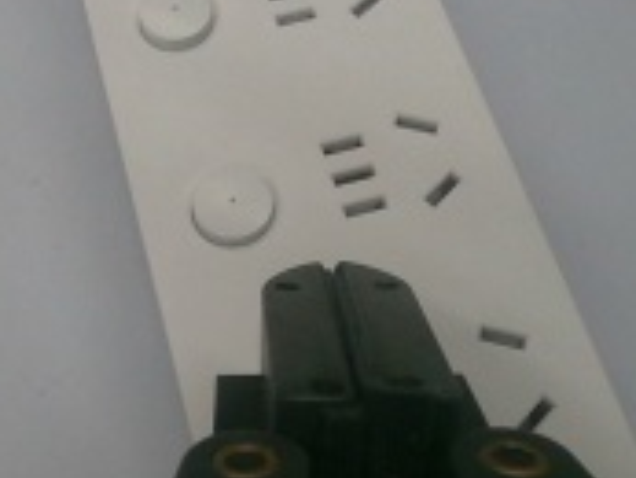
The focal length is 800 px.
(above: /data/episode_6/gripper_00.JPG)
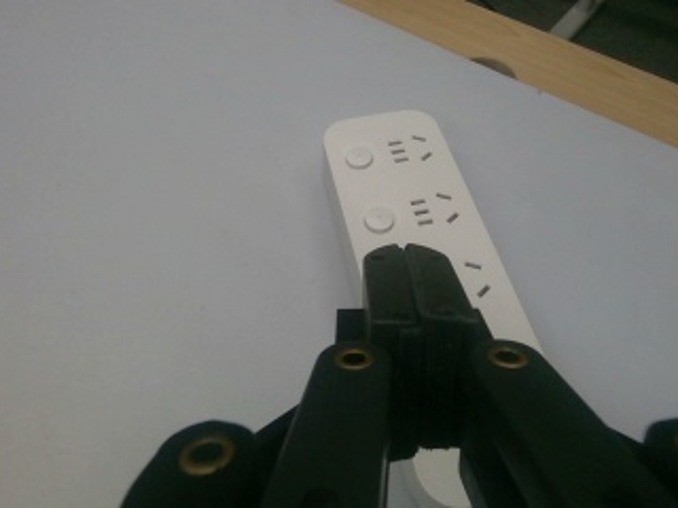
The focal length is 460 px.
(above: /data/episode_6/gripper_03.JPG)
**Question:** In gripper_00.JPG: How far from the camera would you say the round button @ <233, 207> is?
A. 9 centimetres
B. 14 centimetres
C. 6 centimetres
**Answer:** B

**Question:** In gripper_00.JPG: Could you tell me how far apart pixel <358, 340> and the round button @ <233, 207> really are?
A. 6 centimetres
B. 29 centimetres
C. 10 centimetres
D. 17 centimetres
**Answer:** A

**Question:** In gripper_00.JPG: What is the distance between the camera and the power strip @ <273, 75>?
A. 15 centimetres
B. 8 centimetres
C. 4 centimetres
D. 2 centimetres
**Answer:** A

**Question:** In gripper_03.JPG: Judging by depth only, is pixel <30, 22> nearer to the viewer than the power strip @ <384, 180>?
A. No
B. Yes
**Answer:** A

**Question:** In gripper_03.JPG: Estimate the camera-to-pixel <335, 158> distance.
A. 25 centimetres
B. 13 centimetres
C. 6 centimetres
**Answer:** A

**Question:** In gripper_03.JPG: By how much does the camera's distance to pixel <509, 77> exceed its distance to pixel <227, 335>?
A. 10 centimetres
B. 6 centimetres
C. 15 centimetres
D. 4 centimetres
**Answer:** A

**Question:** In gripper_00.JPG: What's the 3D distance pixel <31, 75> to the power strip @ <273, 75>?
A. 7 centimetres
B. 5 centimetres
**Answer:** A

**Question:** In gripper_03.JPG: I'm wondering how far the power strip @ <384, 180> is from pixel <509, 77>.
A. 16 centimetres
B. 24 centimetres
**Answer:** A

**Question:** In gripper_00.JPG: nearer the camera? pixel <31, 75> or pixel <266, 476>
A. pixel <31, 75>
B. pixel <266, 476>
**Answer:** B

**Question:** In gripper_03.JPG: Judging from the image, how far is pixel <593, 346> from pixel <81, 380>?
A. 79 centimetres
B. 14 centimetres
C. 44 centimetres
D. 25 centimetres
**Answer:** D

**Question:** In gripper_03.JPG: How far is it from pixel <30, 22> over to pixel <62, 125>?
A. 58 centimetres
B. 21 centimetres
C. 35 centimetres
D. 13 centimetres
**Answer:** D

